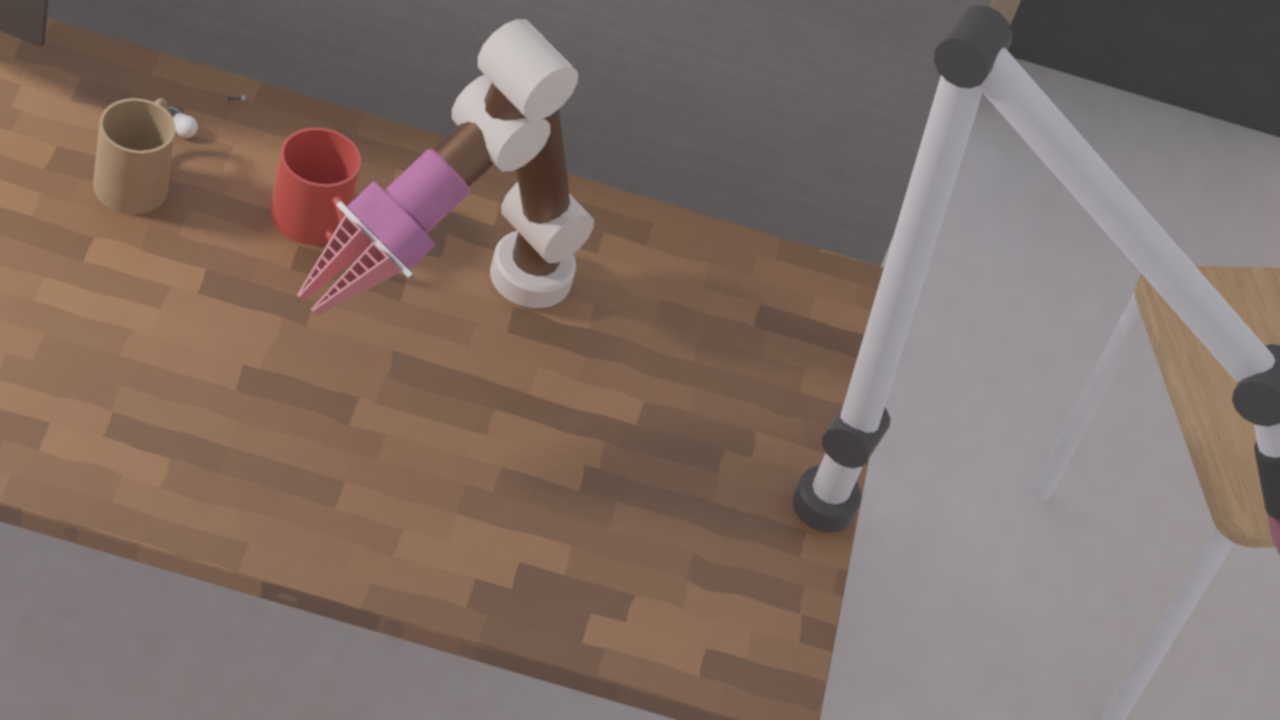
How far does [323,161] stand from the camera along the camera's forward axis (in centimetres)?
318.0

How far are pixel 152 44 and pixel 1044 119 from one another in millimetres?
1478

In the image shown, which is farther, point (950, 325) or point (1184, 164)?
point (1184, 164)

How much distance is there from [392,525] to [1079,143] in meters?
0.816

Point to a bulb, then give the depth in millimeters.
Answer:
(183, 123), 3205 millimeters

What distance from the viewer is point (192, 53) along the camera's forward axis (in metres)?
3.676

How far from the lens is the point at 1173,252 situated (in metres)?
2.622

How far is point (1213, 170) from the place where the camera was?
460.4cm

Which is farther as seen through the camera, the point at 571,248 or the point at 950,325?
the point at 950,325

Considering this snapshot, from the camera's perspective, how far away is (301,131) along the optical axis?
3136mm

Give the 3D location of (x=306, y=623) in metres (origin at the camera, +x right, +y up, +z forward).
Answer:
(-0.424, -0.335, 3.686)

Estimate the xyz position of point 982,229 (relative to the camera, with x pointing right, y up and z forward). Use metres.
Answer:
(0.521, 0.198, 4.406)

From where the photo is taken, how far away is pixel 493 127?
289.7 cm

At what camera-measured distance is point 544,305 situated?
10.390 ft

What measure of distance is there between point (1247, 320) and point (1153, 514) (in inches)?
18.24

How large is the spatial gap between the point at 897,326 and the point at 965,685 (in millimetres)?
1129

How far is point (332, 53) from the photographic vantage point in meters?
3.628
